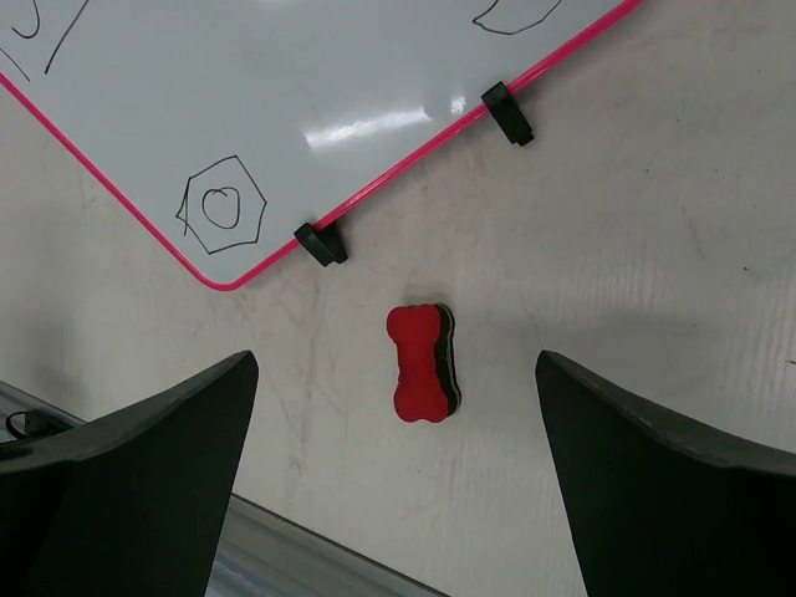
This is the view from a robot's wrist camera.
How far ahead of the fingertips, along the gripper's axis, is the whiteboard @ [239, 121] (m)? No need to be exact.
0.19 m
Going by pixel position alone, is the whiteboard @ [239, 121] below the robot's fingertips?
Nope
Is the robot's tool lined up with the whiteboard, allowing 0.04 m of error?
Nope
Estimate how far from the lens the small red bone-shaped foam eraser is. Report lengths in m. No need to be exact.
0.29 m
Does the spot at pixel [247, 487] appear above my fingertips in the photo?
Nope
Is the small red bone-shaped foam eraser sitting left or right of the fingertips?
Right
